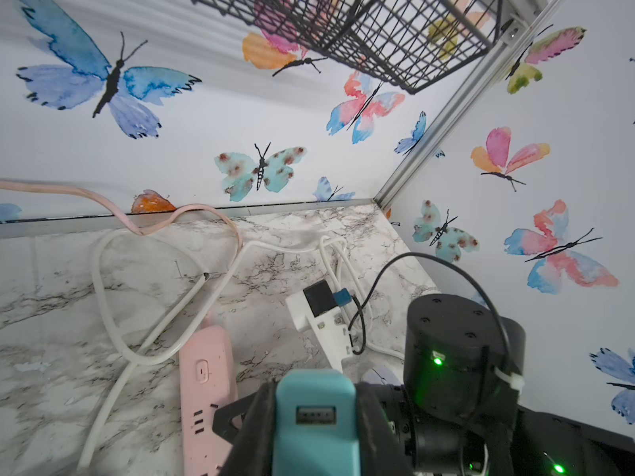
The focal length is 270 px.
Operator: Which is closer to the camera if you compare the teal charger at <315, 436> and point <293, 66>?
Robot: The teal charger at <315, 436>
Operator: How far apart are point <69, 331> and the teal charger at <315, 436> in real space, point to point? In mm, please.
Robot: 275 mm
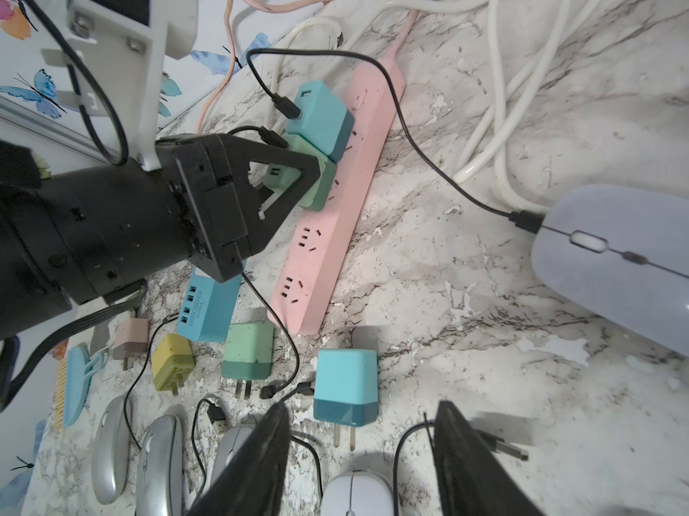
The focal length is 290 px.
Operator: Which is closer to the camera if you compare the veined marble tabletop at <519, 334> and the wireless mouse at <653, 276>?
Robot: The wireless mouse
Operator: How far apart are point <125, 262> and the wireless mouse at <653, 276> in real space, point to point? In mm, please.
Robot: 239 mm
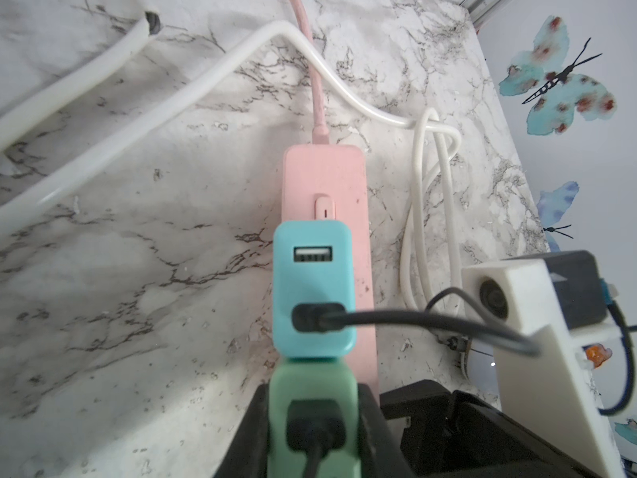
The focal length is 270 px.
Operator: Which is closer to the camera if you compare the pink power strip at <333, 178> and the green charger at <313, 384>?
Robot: The green charger
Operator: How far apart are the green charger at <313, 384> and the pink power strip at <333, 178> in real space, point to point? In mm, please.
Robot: 82 mm
